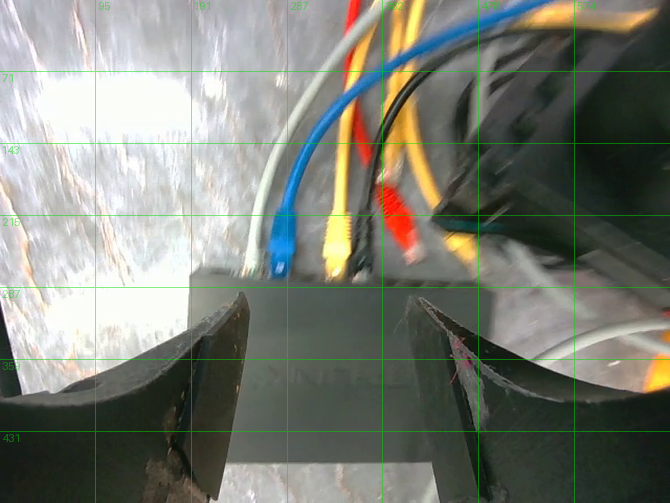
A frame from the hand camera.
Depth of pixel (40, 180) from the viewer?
roughly 205 millimetres
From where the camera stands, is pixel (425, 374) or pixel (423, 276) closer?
pixel (425, 374)
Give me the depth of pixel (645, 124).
roughly 105 millimetres
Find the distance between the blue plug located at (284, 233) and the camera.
roughly 206 millimetres
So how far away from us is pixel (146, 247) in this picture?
roughly 216 millimetres
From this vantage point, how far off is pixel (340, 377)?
roughly 213 millimetres
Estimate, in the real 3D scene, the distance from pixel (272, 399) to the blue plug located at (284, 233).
roughly 85 millimetres
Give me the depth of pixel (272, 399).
roughly 209 millimetres
